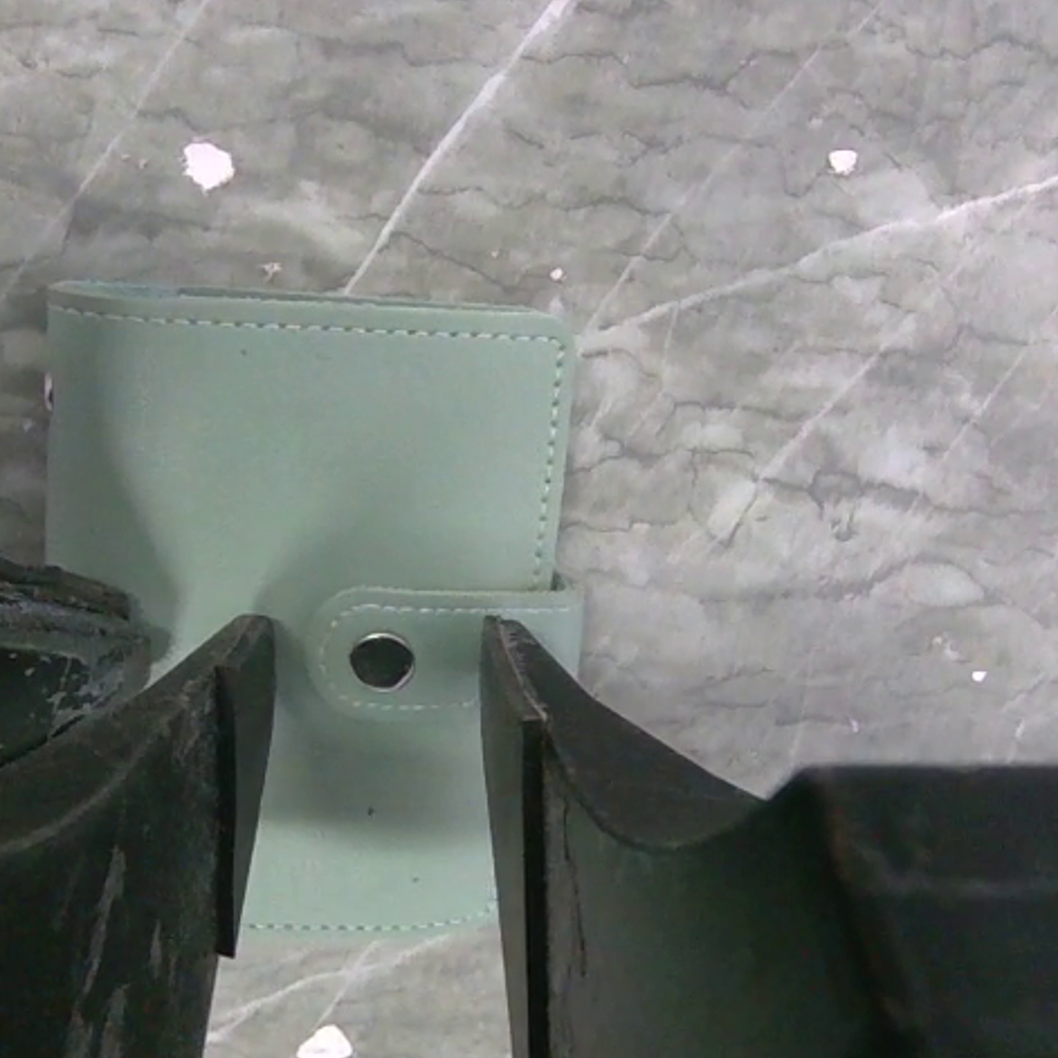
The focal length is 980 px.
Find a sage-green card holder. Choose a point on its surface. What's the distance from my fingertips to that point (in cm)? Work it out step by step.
Where the fingertips would meet: pixel (375, 646), depth ≈ 14.9 cm
Sage-green card holder: pixel (313, 439), depth ≈ 15.0 cm
Forward = object depth − fingertip depth = 15.0 − 14.9 = 0.1 cm
Right of the fingertips ≈ -1.0 cm
Down from the fingertips ≈ -3.2 cm
Straight-line distance = √(forward² + right² + down²) = √(0.1² + (-1.0)² + (-3.2)²) = 3.4 cm
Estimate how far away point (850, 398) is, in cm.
16.2
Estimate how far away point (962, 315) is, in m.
0.160
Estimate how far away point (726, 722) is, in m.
0.176
